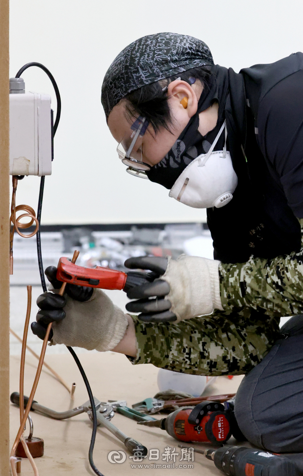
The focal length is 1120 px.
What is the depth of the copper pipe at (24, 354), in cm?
174.6
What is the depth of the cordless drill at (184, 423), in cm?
189.4
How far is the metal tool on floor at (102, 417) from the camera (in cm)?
201.1
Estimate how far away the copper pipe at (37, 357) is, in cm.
225.2
